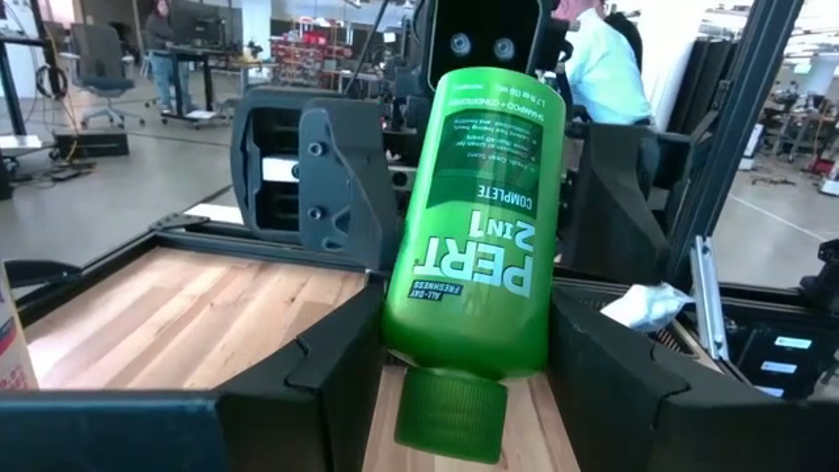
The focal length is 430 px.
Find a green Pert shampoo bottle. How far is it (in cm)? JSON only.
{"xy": [464, 320], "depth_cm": 9.0}
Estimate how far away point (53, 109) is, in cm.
405.2
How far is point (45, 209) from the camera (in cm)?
259.5
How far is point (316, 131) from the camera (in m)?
0.155
